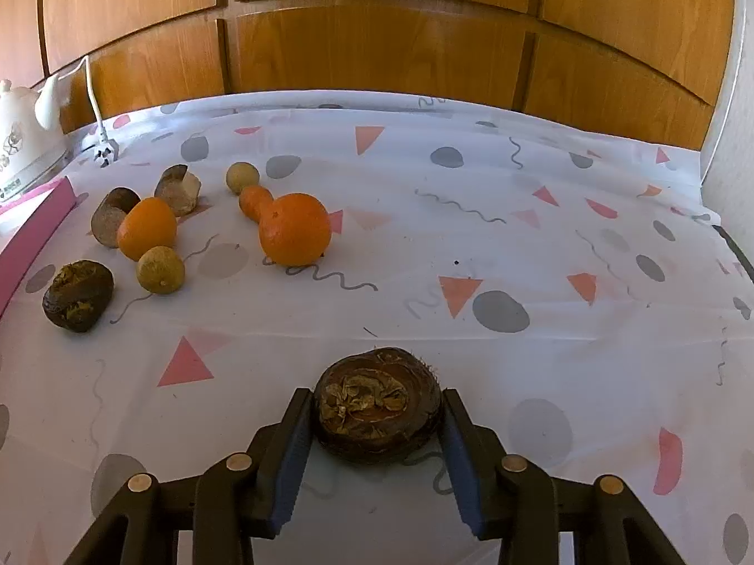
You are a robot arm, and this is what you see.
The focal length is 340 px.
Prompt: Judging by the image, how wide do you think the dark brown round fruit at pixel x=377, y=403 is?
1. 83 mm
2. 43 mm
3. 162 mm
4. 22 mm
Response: 2

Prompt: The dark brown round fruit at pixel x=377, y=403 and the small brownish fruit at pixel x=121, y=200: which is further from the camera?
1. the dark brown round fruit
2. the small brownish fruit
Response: 2

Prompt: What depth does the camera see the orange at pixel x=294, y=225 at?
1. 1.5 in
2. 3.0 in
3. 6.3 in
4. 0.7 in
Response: 3

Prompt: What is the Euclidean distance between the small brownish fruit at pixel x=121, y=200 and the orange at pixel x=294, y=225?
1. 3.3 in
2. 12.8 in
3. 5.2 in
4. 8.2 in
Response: 3

